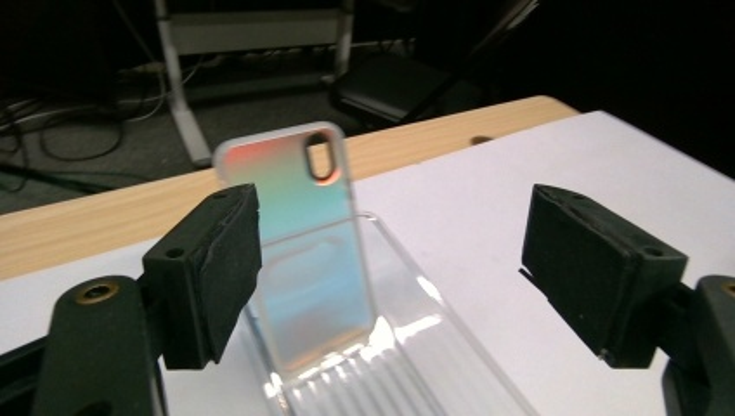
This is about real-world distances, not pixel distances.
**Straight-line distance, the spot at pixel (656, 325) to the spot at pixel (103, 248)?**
36.2 cm.

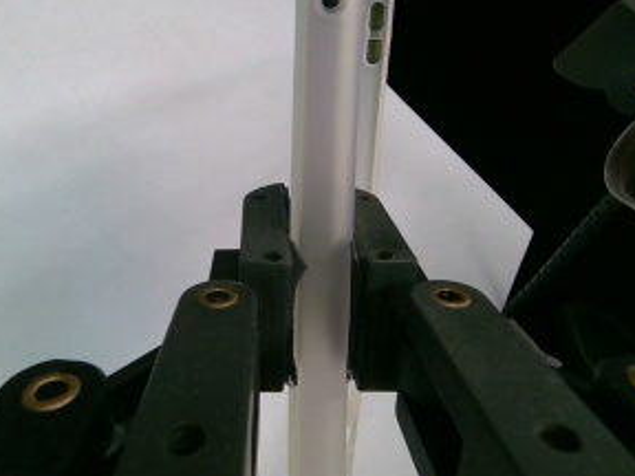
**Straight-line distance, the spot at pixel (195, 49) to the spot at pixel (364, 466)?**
32.5 cm.

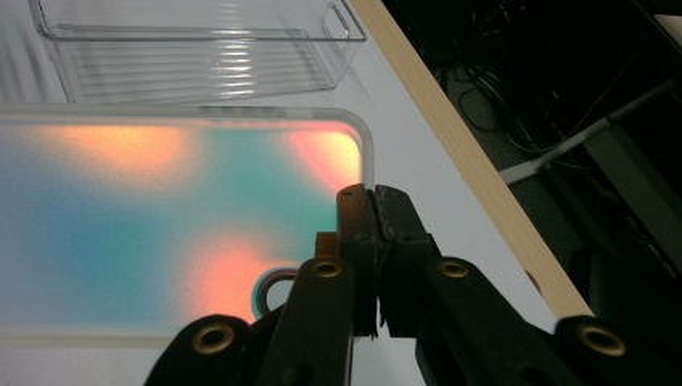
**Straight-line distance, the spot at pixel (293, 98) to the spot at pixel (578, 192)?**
186.7 cm.

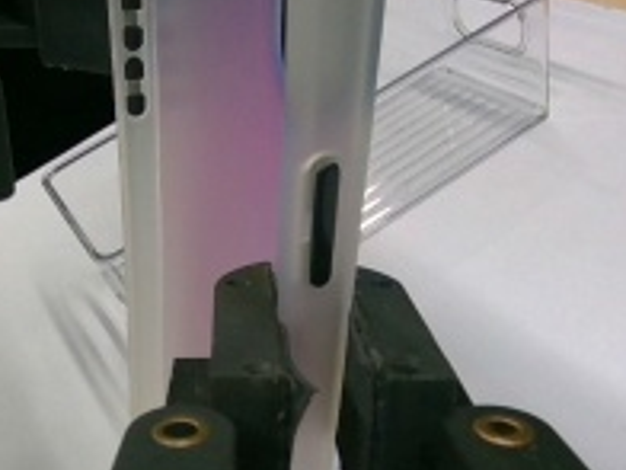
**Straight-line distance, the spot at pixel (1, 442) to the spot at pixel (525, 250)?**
26.5 cm.

